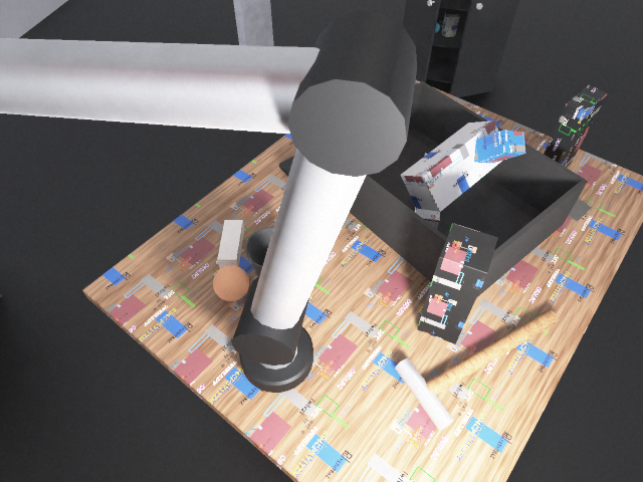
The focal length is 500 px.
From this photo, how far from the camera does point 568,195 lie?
87.0 cm

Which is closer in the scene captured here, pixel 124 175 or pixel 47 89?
pixel 47 89

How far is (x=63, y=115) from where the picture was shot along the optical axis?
0.455 metres

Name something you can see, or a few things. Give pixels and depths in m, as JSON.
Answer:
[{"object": "ball", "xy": [231, 283], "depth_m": 0.831}, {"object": "box", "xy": [456, 282], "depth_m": 0.705}]

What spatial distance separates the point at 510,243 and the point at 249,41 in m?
2.065

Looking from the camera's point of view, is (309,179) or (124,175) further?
(124,175)

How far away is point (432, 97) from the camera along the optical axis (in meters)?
1.074

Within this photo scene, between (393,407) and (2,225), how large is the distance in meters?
2.007

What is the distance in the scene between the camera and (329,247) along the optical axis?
1.716 ft

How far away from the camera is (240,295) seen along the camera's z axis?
0.847 meters

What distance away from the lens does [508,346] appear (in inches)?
31.36

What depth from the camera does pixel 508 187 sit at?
103.4cm

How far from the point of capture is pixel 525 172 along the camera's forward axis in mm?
980

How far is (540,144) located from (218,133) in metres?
1.714

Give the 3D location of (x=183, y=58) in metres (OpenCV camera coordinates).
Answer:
(-0.109, -0.144, 0.395)

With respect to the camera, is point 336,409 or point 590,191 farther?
point 590,191

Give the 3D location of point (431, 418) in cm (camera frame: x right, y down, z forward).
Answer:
(16.1, 25.9, 73.3)

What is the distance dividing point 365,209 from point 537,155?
337mm
